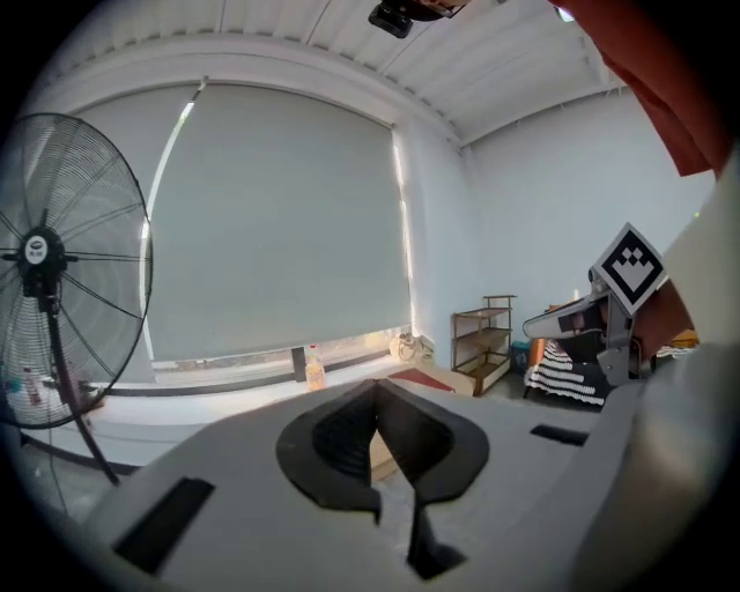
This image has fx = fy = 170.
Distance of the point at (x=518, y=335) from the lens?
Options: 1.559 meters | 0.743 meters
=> 1.559 meters
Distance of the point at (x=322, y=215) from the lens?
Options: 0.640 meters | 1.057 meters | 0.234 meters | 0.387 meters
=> 1.057 meters
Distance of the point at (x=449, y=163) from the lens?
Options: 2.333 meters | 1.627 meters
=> 1.627 meters
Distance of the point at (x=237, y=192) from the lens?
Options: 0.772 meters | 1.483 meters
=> 0.772 meters
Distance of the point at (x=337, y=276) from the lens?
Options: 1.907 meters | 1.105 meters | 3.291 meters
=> 1.105 meters
